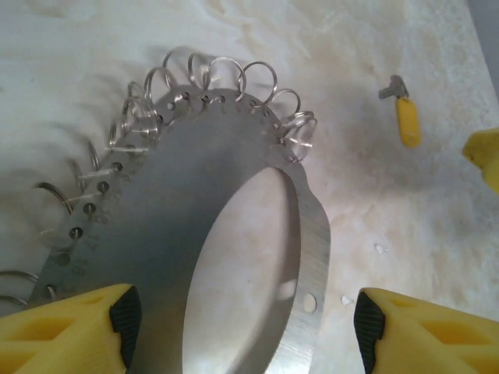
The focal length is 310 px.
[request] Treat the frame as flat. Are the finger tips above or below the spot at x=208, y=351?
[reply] The finger tips appear above the spot at x=208, y=351 in the frame.
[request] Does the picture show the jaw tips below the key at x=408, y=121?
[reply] Yes.
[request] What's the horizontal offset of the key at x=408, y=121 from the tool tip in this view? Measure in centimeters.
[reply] Something like 14.3cm to the right.
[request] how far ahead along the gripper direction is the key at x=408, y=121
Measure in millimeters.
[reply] 202mm ahead.
